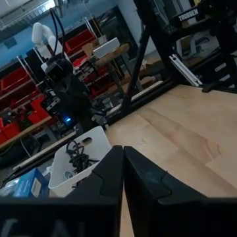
Q1. Say the depth of the tray at 86,141.
(A) 1.17 m
(B) 0.57 m
A1. (B)

Q2. I want to know how far the spot at pixel 24,22 is from the camera.
(A) 0.96 m
(B) 2.09 m
(C) 4.51 m
(D) 0.45 m
A2. (C)

Q3. Relative to the camera, is the spot at pixel 29,80 farther off than the spot at pixel 106,151?
(A) No
(B) Yes
A3. (B)

Q4. What distance separates the spot at pixel 153,124 from the camera?
(A) 1.06 m
(B) 1.87 m
(C) 0.60 m
A4. (C)

Q5. checking depth order, the spot at pixel 121,110 or the spot at pixel 14,93 nearer the camera?
(A) the spot at pixel 121,110
(B) the spot at pixel 14,93
A5. (A)

